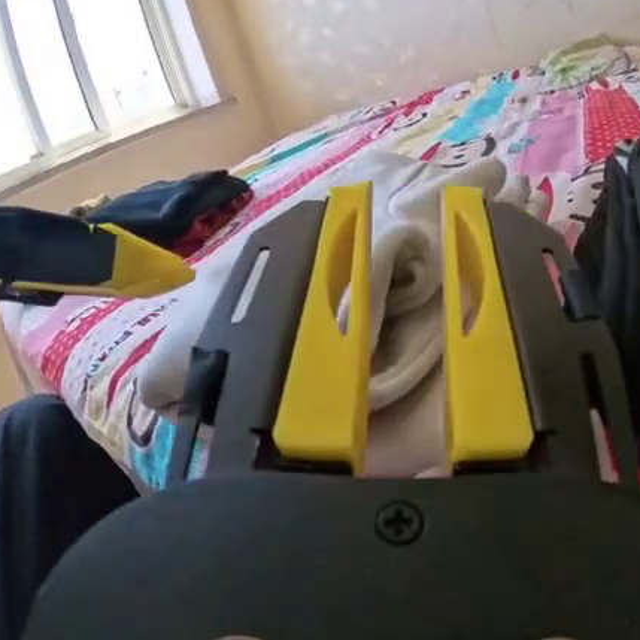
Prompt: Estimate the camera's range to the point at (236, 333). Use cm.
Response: About 8 cm.

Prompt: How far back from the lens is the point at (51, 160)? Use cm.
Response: About 145 cm.

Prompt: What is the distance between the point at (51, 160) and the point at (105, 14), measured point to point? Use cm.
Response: About 87 cm.

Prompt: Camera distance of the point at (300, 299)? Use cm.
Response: About 9 cm.

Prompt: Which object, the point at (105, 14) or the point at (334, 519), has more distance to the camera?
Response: The point at (105, 14).

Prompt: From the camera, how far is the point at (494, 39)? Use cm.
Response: About 120 cm.

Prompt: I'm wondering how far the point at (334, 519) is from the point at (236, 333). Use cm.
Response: About 4 cm.

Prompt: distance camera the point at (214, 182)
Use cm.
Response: About 84 cm.

